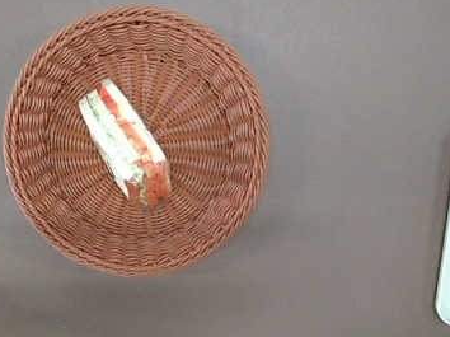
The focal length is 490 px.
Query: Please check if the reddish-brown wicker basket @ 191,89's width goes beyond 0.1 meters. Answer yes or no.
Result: yes
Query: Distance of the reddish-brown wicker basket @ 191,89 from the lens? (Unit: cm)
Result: 56.7 centimeters
